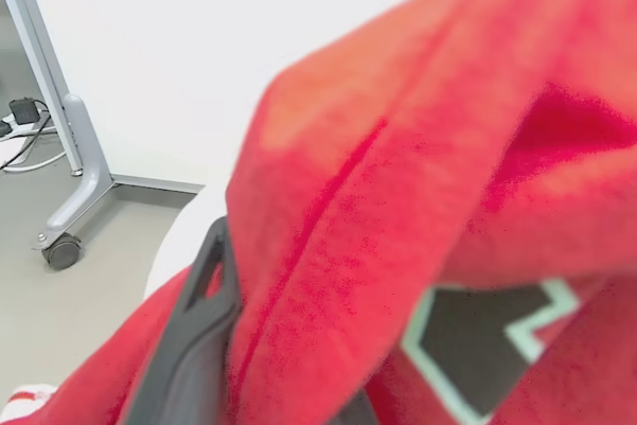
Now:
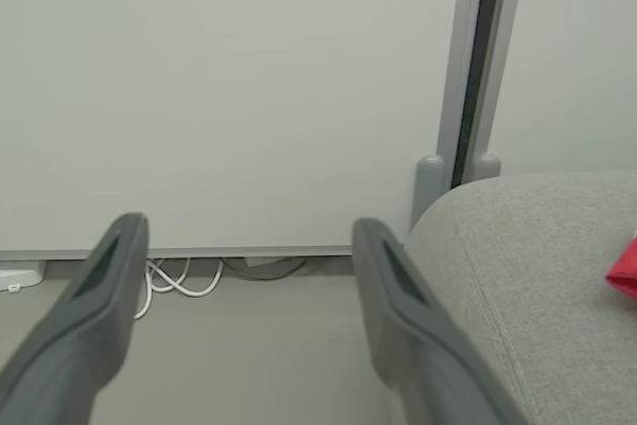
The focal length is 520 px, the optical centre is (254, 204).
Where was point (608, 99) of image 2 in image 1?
out of view
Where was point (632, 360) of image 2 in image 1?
out of view
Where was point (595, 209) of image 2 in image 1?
out of view
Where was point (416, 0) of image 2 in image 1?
out of view
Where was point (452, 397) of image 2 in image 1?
on the gripper
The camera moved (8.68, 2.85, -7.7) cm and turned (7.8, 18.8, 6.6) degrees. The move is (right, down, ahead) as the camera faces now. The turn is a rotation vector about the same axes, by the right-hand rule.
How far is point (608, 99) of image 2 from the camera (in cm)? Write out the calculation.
In image 1: out of view, so can't triangulate
Depth by eye ≈ 69.8 cm
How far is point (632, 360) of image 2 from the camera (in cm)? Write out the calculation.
In image 1: out of view, so can't triangulate
Depth by eye ≈ 27.8 cm
